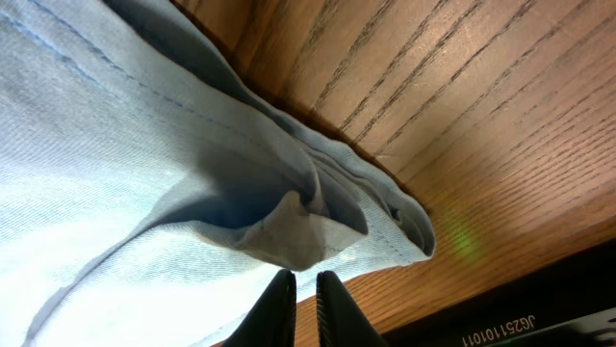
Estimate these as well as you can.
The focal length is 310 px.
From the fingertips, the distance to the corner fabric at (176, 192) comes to 5.6cm.
